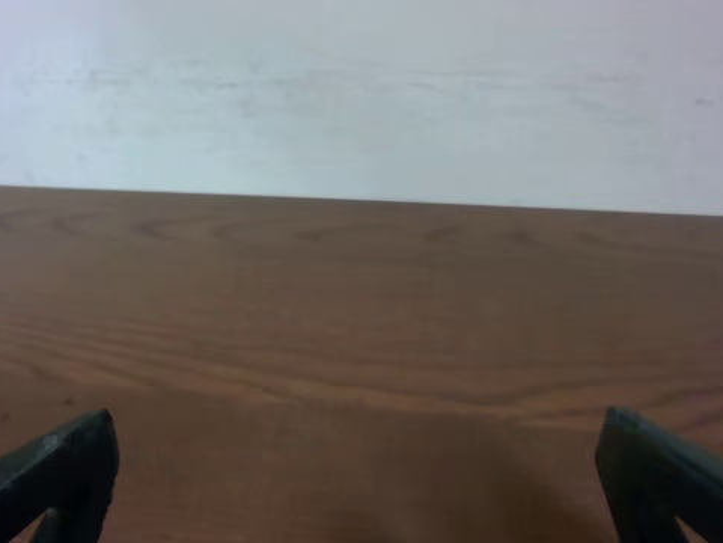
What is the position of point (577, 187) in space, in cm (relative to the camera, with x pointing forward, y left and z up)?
(57.4, -25.3, 9.8)

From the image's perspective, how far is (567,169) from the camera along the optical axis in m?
0.565

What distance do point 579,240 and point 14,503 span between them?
1.771 ft

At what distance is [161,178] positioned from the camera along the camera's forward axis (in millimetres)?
636

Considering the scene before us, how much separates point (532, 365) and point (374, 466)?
144mm

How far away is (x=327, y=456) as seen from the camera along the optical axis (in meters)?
0.290

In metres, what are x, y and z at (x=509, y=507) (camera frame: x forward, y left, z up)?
(0.262, -0.080, -0.126)

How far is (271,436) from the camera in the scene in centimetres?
30.2

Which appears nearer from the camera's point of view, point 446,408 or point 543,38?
point 446,408

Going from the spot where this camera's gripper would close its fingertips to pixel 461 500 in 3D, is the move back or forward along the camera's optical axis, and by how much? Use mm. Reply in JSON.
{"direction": "forward", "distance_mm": 171}

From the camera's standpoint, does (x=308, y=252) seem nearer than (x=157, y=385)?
No

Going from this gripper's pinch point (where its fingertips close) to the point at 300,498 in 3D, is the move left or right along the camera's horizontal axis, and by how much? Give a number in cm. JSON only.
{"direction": "left", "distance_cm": 3.2}

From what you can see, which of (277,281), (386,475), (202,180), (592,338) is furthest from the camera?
(202,180)

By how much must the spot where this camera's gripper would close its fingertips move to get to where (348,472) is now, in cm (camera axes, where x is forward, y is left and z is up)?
(18.5, 0.6, -8.1)

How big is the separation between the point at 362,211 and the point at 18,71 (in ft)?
1.498

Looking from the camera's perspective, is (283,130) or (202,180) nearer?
(283,130)

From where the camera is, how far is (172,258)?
0.492 metres

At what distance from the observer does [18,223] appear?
0.564m

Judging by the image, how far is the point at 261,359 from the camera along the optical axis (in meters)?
0.361

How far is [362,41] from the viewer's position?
52.5cm

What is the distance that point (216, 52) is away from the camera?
0.549 metres

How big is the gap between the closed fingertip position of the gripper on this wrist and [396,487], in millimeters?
198

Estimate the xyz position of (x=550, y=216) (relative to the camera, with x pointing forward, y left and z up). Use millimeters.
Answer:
(576, -222, 65)

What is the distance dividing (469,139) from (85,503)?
542mm

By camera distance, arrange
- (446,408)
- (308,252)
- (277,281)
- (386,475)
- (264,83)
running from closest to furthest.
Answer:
(386,475) < (446,408) < (277,281) < (308,252) < (264,83)

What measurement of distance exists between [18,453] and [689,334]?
444mm

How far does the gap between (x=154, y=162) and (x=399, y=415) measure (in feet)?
1.594
